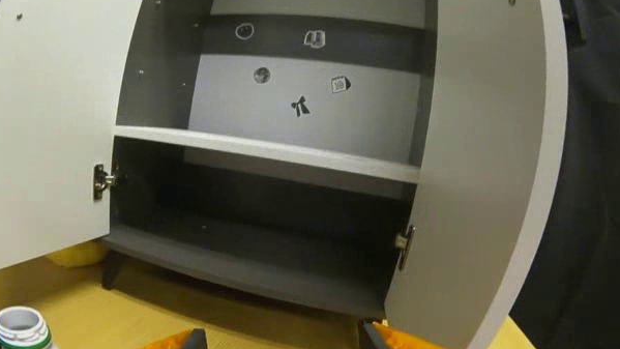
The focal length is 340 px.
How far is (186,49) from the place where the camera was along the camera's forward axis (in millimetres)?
630

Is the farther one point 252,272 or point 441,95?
point 252,272

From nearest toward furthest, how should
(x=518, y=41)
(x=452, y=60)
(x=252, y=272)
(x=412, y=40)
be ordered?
(x=518, y=41), (x=452, y=60), (x=252, y=272), (x=412, y=40)

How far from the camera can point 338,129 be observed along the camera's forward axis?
0.67 metres

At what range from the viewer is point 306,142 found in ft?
2.23

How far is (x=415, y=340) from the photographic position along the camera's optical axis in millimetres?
122

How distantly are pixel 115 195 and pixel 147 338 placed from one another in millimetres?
285

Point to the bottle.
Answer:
[31, 347]

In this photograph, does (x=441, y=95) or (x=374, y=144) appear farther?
(x=374, y=144)

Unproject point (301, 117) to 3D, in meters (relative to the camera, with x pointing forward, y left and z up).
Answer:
(0.674, 0.016, 0.134)

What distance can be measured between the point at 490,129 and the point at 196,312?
21.18 inches

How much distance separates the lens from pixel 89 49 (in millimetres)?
370

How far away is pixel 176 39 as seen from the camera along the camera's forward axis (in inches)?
22.98

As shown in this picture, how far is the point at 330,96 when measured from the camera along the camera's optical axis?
65.9 centimetres

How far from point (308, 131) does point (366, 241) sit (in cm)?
29.4

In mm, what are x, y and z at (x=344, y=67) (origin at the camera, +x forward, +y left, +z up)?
(647, -74, 249)

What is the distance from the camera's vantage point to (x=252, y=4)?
661mm

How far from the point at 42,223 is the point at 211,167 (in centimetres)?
41.0
